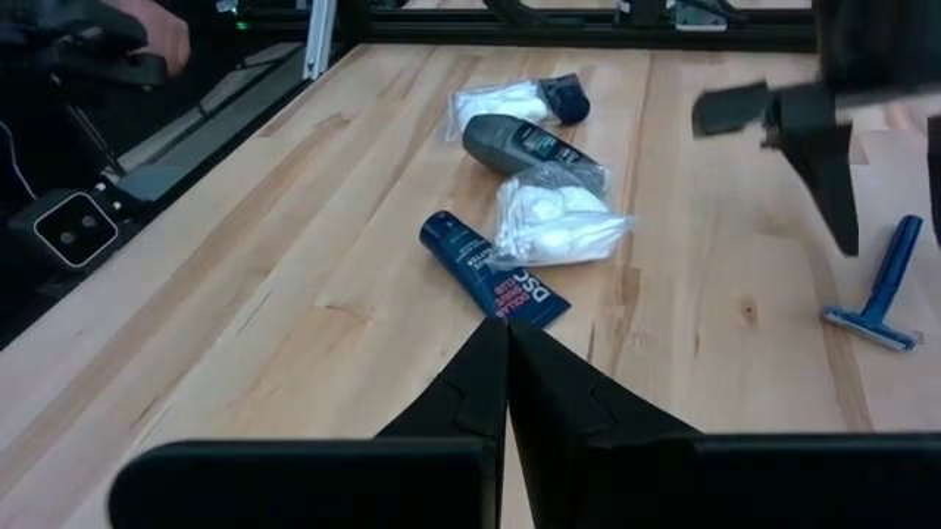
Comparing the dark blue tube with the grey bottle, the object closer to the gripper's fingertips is the dark blue tube.
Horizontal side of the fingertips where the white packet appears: right
